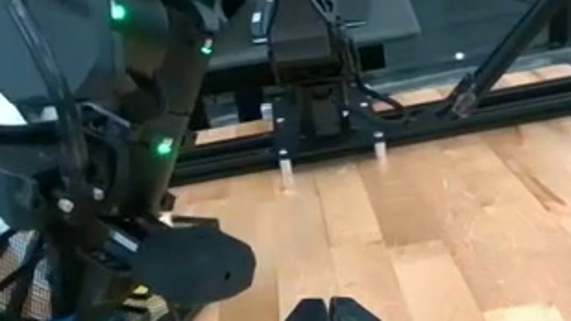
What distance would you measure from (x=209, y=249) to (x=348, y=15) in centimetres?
77.4

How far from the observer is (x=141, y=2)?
0.28m

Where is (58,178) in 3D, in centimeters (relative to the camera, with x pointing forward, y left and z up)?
(28.6, 11.0, -0.9)

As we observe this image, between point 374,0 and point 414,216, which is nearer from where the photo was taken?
point 414,216

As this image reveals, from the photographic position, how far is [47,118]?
0.28 meters

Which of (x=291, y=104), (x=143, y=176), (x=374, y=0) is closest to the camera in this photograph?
(x=143, y=176)

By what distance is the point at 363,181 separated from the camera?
62.0 centimetres

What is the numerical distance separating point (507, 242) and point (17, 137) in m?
0.37

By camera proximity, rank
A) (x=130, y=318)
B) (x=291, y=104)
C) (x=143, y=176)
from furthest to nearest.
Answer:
(x=291, y=104)
(x=130, y=318)
(x=143, y=176)

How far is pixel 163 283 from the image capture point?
295mm

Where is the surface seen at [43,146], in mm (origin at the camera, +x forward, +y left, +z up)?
(299, 122, 7)

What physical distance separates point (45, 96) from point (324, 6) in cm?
40.0

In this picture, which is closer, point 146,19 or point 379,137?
point 146,19

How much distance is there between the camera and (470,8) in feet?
11.23

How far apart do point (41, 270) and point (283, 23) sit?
33.7 cm

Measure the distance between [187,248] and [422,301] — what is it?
7.94 inches

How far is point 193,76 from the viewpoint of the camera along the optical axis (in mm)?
335

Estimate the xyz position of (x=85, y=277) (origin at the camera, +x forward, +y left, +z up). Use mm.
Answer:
(345, 118, -69)

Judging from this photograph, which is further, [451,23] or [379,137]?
[451,23]

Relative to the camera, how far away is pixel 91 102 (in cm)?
28.0

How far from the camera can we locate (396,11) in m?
1.02

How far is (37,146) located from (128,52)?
0.245ft

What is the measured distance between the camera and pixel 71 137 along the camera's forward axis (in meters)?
0.27
